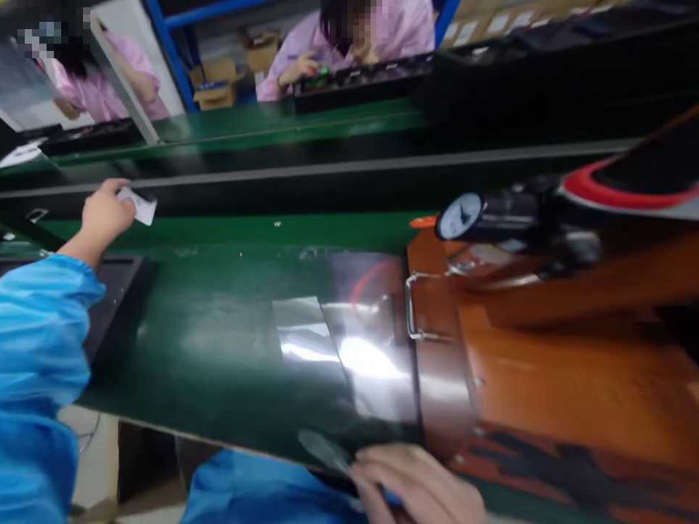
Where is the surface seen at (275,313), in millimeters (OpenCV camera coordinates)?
(-103, 107, 356)

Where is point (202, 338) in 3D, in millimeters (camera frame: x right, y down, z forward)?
(-204, 157, 303)

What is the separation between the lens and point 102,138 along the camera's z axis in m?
0.61

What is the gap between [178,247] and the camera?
16.07 inches

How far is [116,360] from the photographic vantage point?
238 millimetres

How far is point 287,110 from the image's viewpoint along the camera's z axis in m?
0.94

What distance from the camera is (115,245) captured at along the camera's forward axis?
37.4cm

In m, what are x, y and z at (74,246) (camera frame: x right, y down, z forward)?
(-0.313, -0.028, 0.174)

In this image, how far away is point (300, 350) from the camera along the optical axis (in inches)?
12.97

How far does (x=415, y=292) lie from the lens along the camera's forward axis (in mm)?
394

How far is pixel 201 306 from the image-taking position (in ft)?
1.08

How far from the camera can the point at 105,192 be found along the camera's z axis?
0.23m
